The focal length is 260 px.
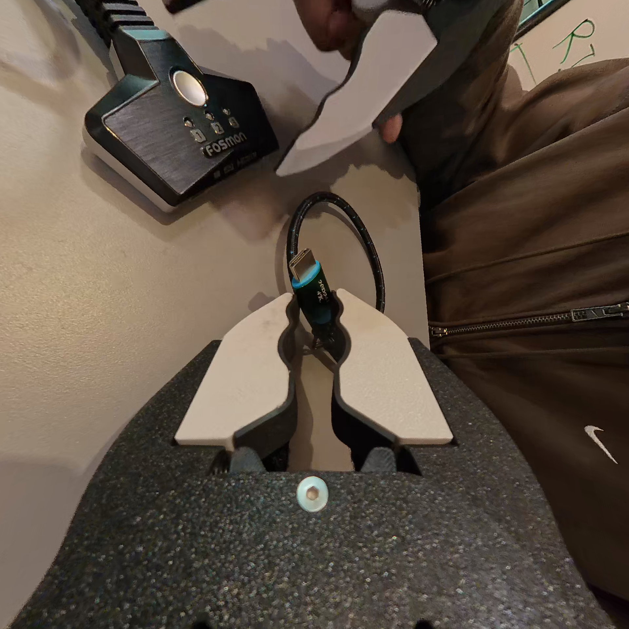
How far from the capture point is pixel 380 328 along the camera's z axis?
0.099 meters

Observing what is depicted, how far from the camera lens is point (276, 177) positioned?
0.174 metres

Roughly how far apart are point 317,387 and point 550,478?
0.715 ft

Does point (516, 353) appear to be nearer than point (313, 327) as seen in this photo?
No

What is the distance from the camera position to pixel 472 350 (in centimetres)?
27.9

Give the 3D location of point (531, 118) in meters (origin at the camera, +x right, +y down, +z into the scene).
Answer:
(0.239, -0.216, 0.290)

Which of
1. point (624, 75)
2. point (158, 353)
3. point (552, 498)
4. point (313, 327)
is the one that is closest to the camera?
point (158, 353)

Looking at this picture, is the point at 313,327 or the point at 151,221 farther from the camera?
the point at 313,327

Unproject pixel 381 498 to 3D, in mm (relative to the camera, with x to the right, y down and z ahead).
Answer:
(12, 34, 49)

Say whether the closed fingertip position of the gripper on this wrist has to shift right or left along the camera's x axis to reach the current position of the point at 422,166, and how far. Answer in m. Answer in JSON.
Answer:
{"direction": "right", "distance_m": 0.146}

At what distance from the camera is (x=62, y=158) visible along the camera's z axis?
0.319 feet

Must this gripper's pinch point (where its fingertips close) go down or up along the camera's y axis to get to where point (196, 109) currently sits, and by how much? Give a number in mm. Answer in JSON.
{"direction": "up", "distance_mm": 80}

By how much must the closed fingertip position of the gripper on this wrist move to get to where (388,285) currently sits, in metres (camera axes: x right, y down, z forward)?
(0.071, -0.017, 0.107)

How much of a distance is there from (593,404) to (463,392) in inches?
9.23

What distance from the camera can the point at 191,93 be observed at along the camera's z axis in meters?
0.116

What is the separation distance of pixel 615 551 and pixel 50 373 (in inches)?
13.74

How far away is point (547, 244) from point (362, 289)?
0.193 meters

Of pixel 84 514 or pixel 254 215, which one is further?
pixel 254 215

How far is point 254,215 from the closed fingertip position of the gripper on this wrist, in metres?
0.060

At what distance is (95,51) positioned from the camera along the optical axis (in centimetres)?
11.2

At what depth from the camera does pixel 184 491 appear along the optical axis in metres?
0.050

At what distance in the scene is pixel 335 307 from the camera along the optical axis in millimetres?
118

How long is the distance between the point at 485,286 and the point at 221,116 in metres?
0.285

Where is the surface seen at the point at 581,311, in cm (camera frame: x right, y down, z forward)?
(22.3, -0.3, 22.1)

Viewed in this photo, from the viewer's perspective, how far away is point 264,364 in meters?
0.084

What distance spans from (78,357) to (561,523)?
33.5 cm

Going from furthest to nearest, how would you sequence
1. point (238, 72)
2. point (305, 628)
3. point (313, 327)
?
point (238, 72), point (313, 327), point (305, 628)
